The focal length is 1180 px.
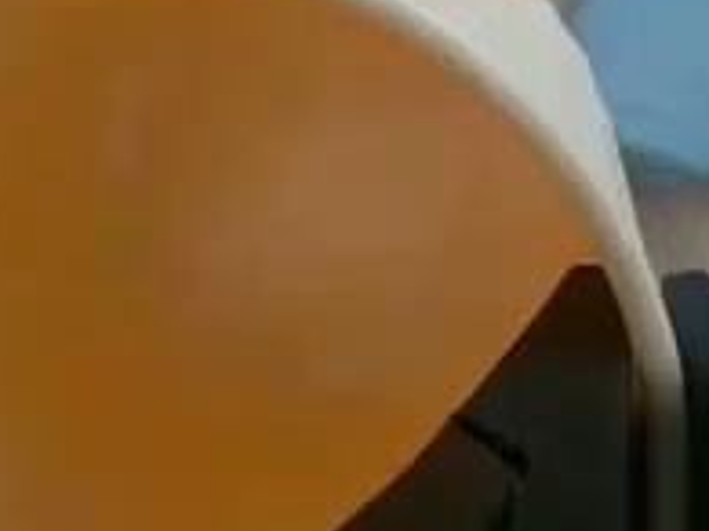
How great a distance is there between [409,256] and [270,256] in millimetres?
18

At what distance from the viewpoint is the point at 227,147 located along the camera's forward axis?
0.153 meters

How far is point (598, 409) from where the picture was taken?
7.8 centimetres

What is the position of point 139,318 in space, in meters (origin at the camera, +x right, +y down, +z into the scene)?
(-0.025, 0.006, 0.153)

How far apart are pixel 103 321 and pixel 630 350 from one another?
0.080 metres

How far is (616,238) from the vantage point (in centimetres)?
8.7

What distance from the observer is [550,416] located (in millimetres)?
77

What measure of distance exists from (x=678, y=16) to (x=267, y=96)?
22.3 cm

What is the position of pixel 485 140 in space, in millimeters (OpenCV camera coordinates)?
(17, -16, 154)

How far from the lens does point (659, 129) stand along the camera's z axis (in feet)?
1.094

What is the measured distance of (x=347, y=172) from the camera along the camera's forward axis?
0.157 metres

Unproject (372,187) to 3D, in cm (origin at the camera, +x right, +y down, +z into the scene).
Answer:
(0.3, -1.0, 15.7)

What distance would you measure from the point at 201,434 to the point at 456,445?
3.22 inches

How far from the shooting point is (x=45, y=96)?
0.132 meters

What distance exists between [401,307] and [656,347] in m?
0.070

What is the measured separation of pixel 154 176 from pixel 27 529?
0.042m

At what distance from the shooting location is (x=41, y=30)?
122 mm

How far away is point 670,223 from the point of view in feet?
1.127
